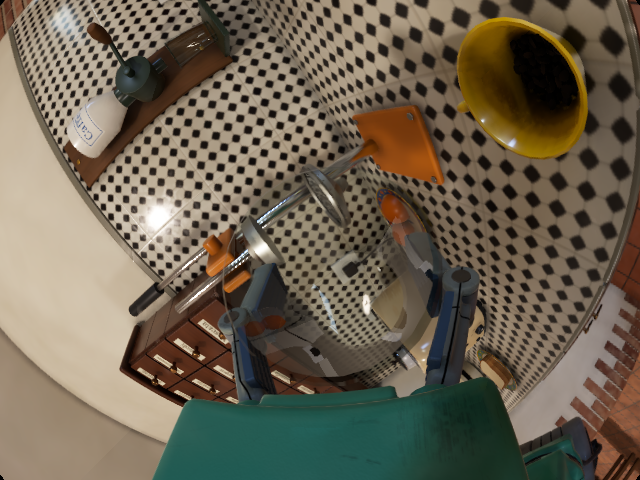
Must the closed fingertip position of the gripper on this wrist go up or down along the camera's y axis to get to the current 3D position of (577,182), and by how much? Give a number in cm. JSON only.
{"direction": "up", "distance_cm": 7.1}

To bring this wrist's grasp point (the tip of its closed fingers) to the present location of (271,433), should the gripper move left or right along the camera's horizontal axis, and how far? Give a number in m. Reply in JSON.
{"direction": "left", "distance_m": 0.022}

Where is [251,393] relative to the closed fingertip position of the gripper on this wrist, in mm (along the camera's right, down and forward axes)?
(-35, 32, -60)

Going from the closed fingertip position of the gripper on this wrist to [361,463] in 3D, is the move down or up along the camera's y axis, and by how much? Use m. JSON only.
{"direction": "down", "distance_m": 0.017}

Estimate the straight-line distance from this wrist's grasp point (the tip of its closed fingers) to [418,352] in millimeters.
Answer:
427

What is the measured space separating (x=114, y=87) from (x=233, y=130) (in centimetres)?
32.5

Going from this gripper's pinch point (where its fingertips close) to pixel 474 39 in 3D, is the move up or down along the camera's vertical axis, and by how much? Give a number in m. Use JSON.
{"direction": "up", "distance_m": 0.132}

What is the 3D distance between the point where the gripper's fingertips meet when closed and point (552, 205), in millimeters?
243

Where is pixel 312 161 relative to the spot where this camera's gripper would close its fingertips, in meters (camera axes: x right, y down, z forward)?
(-0.031, -0.210, 0.437)

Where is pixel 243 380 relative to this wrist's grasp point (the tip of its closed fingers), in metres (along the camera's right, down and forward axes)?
(-0.037, 0.027, -0.060)

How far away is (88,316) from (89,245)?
0.264 m

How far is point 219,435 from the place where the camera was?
0.034 m

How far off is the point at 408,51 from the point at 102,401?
1.525 metres

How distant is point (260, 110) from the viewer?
0.475 m

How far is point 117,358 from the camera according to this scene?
559mm

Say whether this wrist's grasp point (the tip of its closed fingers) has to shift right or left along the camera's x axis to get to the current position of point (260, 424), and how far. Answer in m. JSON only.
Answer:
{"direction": "left", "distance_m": 0.025}

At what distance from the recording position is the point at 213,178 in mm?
498

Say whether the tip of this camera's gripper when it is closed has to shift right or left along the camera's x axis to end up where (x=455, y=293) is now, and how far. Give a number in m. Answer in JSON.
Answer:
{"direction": "right", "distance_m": 0.034}

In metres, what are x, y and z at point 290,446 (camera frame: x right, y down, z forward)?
(-0.005, 0.037, 0.031)

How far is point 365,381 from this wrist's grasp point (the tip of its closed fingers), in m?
1.157
